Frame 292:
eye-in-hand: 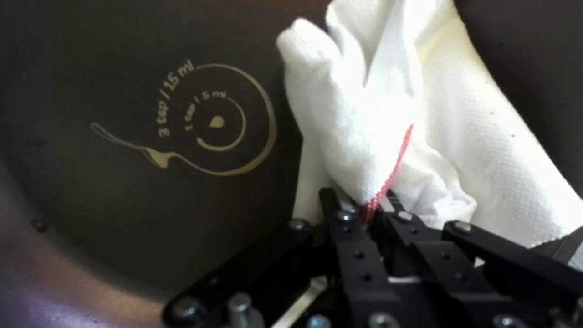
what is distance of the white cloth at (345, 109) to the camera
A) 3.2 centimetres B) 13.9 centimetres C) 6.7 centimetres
B
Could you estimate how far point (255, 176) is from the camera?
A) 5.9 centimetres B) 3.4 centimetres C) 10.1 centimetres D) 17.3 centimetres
D
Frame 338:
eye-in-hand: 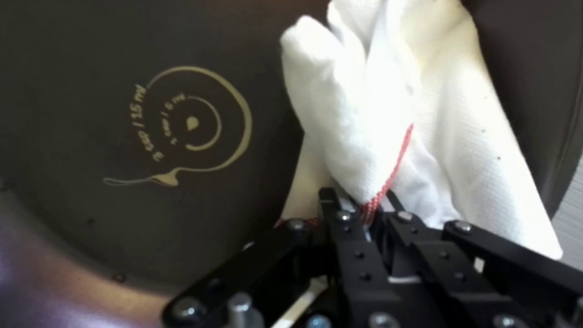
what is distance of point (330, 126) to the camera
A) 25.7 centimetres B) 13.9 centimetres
B
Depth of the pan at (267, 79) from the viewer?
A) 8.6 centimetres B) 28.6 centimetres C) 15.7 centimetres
C
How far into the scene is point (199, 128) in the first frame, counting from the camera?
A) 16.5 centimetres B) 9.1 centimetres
A
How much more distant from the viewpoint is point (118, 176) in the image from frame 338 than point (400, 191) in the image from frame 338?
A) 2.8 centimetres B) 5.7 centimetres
A
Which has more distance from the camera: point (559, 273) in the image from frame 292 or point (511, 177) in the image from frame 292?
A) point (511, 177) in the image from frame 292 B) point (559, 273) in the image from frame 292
A
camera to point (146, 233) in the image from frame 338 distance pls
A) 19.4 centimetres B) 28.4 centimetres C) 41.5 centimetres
A
